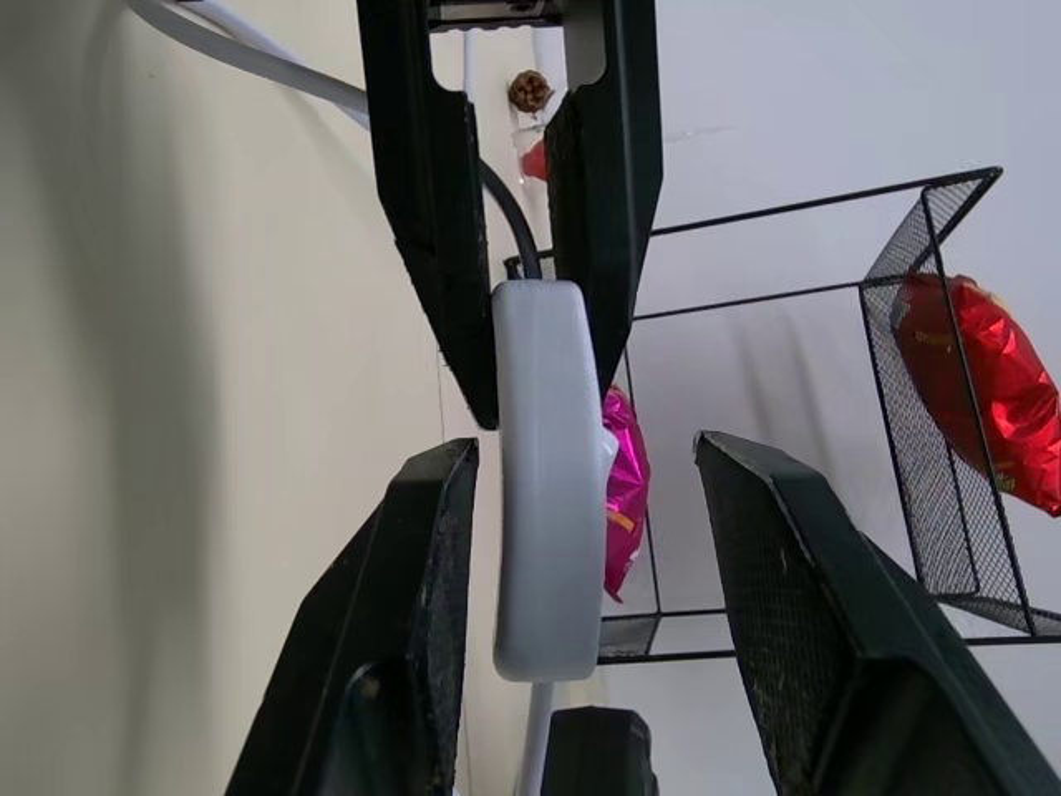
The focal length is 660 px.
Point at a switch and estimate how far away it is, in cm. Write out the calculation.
Location: (549, 481)
Edge pixels: (555, 281), (555, 682)
Apparent size = 682 - 281 = 401 px
Actual size: about 5.5 cm
Depth = focal length * actual size / apparent size = 660 * 5.5 / 401 = 9.1 cm
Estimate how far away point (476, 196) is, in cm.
9.6
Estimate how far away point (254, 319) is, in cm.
18.4
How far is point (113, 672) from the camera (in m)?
0.124
